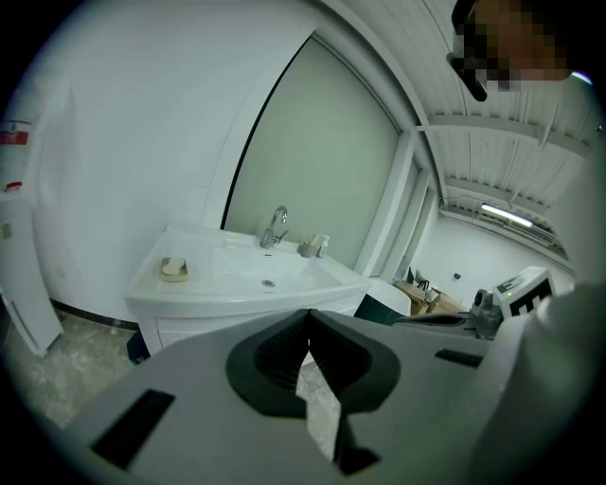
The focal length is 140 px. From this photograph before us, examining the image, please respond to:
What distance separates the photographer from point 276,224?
102.1 centimetres

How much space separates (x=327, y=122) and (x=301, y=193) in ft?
2.072

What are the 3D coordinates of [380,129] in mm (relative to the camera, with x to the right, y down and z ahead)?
(857, -1303, 1294)

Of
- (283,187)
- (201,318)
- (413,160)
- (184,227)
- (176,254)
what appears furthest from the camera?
(413,160)

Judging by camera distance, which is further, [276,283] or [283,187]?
[283,187]

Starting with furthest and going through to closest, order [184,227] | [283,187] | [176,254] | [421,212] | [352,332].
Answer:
1. [421,212]
2. [283,187]
3. [184,227]
4. [176,254]
5. [352,332]

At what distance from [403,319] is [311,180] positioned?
1.073m

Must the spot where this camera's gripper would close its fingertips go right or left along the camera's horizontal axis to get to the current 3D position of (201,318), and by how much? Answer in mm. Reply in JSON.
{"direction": "left", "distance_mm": 285}

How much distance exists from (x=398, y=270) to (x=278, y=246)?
3088 mm

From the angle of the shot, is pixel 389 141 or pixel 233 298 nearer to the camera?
pixel 233 298

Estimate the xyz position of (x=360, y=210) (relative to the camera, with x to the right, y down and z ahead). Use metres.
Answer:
(0.606, -0.343, 1.525)

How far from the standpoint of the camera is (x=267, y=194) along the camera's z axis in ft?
2.994

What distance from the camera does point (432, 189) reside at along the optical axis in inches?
102.40

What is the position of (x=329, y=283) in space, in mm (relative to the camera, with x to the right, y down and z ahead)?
(131, 236, 766)

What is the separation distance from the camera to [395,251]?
236.3 centimetres

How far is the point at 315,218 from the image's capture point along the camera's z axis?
120.0 cm

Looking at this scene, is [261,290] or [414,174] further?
[414,174]

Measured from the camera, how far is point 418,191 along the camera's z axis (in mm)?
2204

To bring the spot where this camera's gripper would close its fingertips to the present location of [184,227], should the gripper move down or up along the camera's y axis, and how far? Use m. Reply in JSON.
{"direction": "up", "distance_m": 0.119}

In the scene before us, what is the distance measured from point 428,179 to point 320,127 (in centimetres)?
255.1

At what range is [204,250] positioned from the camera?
0.542m

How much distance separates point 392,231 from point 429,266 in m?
2.474

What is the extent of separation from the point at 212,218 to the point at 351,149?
1.282 meters

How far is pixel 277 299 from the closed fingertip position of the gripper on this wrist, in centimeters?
31.6

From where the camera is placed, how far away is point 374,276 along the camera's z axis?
2302 millimetres

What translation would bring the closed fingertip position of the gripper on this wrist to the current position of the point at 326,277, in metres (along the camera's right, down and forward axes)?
(0.106, 0.153, 0.690)

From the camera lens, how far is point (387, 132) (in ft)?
4.554
